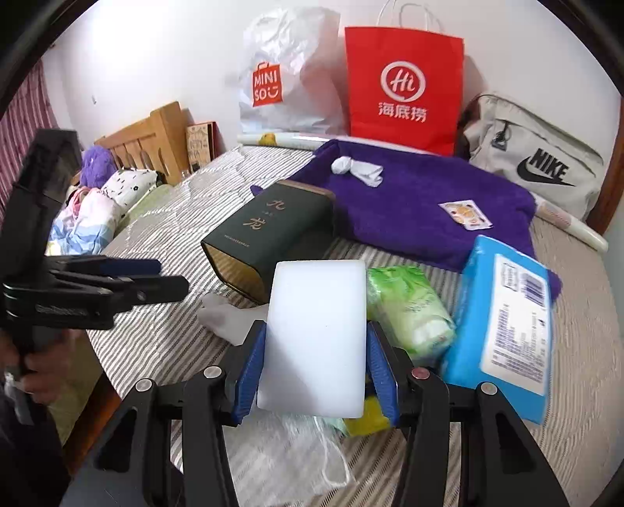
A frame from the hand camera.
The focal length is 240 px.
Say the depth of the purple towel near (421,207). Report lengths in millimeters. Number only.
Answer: 305
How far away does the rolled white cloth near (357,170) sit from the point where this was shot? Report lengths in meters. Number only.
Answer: 0.355
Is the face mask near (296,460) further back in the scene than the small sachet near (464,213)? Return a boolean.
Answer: false
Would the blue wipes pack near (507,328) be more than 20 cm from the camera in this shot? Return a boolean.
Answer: false
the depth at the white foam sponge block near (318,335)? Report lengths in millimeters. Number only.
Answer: 102
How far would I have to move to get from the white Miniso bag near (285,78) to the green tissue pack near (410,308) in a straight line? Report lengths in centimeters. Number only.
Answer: 47.2
